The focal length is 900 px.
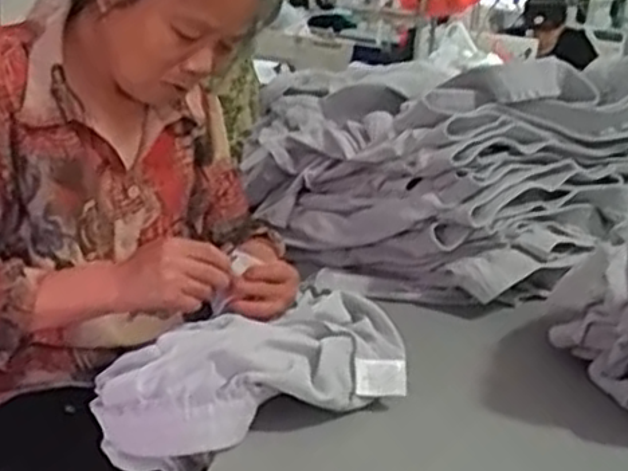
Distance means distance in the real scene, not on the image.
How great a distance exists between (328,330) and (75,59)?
16.58 inches

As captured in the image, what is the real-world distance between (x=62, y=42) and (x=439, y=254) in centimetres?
52.3

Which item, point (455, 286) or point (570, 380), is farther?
point (455, 286)

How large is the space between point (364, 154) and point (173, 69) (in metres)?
0.342

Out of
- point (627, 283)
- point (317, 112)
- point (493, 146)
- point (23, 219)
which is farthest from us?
point (317, 112)

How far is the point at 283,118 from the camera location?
1441 millimetres

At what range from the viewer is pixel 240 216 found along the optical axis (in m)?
1.177

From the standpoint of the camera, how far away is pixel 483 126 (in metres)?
1.197

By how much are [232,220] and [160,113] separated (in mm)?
175

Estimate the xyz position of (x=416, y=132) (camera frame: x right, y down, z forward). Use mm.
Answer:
(134, -135, 1173)

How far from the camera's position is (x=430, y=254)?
1.159m

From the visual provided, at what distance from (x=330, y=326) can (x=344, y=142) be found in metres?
0.416

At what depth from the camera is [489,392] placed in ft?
3.182

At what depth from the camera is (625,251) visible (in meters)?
0.883

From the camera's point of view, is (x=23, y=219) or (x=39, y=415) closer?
(x=23, y=219)

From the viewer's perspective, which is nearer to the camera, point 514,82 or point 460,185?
point 460,185

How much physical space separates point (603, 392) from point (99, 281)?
21.65 inches

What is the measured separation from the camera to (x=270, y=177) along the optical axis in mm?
1293

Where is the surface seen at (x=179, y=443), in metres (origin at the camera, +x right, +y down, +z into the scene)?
(-0.121, 0.188, 0.816)

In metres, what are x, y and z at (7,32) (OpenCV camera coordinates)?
(-0.328, -0.217, 0.978)

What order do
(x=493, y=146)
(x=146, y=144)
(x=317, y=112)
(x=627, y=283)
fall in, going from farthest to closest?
(x=317, y=112) > (x=493, y=146) > (x=146, y=144) > (x=627, y=283)

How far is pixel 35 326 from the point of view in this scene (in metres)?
0.935

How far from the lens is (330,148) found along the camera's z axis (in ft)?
4.182
